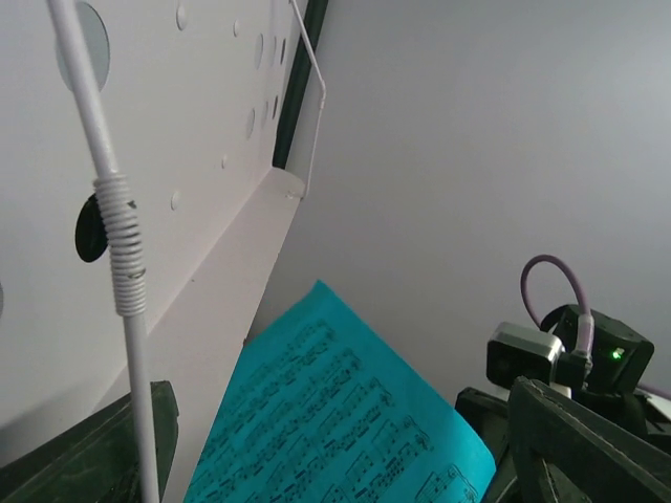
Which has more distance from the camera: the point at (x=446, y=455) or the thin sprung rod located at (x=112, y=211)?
The point at (x=446, y=455).
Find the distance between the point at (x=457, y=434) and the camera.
~236 millimetres.
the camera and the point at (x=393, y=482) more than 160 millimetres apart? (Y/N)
Y.
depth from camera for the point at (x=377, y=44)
~817 millimetres.
